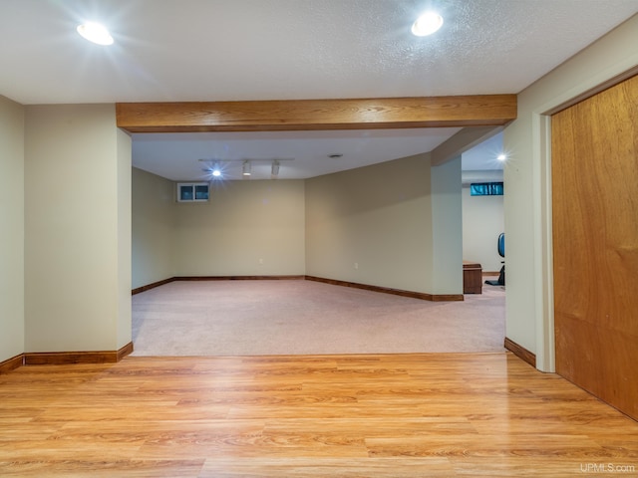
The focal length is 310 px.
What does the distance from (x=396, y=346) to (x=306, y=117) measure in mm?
2237

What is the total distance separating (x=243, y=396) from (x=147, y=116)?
236 centimetres

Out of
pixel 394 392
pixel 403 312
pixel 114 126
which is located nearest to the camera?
pixel 394 392

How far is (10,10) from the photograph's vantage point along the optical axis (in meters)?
1.53

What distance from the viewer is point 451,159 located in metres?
4.35

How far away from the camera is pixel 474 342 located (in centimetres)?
304

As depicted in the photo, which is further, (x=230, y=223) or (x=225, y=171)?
(x=230, y=223)

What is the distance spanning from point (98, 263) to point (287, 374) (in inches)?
72.6

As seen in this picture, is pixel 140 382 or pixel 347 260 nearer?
pixel 140 382

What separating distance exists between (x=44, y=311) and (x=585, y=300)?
13.6 ft

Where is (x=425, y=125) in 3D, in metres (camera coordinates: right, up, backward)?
(0.93, 0.99, -2.71)

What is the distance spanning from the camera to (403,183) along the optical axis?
5246 mm

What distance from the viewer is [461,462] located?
1.46 meters

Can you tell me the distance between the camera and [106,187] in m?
2.62

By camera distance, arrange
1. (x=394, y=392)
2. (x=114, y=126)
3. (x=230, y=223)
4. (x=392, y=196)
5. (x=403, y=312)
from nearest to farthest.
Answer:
(x=394, y=392) → (x=114, y=126) → (x=403, y=312) → (x=392, y=196) → (x=230, y=223)

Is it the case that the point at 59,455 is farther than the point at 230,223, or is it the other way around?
the point at 230,223

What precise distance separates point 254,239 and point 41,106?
191 inches

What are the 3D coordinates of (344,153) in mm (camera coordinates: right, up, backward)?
(403, 1350, -4914)

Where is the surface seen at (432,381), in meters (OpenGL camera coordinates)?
(0.82, -1.03, -2.24)

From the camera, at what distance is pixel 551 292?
233cm

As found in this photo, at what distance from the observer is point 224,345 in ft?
9.86

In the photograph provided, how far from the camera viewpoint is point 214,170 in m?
5.86

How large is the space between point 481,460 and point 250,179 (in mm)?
6551
